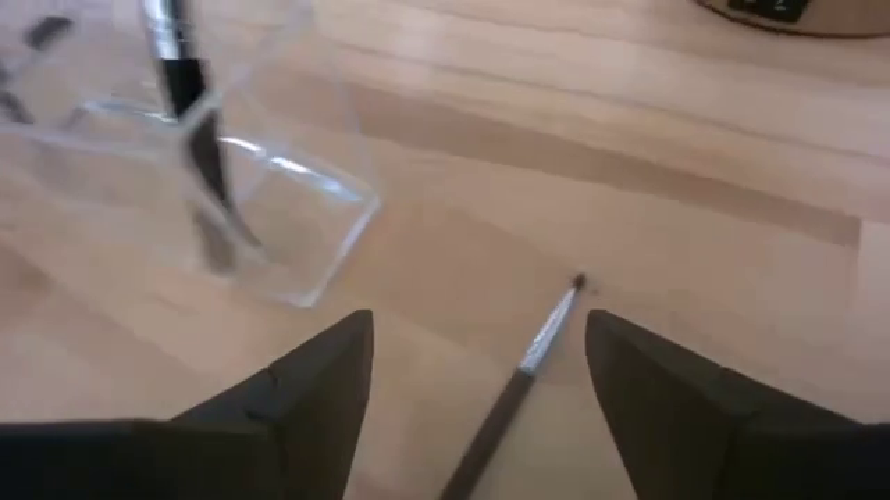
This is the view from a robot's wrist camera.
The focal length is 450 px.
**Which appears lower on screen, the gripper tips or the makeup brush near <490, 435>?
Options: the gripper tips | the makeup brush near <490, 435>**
the makeup brush near <490, 435>

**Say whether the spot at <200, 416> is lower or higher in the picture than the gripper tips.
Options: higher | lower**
lower

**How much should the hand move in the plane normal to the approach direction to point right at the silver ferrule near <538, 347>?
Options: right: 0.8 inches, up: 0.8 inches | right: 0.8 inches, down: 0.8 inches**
right: 0.8 inches, down: 0.8 inches

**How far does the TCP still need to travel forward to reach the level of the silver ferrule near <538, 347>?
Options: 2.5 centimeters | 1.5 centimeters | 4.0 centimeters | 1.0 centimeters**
2.5 centimeters

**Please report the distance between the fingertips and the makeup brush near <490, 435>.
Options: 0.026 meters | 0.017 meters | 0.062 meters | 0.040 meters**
0.040 meters

